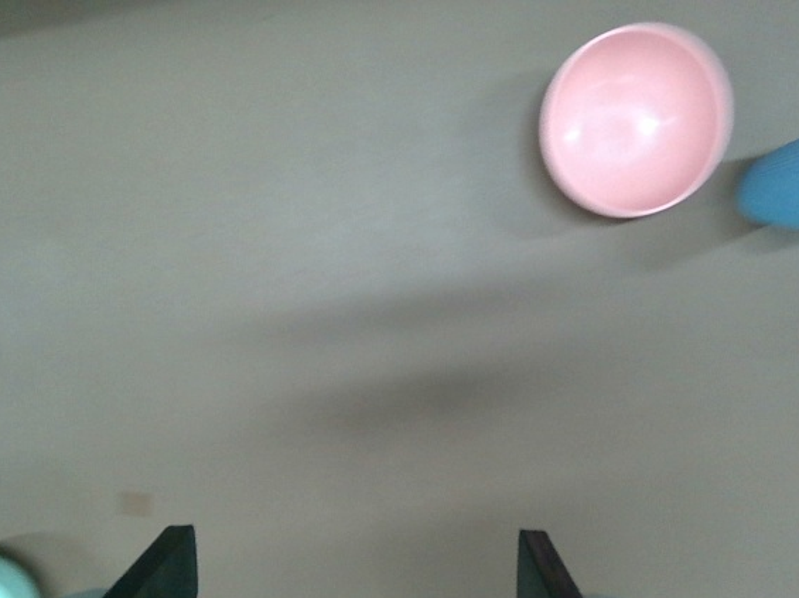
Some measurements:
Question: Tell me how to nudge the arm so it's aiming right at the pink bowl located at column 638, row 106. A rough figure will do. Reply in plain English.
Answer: 21 centimeters right and 22 centimeters up, roughly.

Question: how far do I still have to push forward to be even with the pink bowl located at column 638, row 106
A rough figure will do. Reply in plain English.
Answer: Something like 30 centimeters.

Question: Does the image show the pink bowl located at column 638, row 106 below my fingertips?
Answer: No.

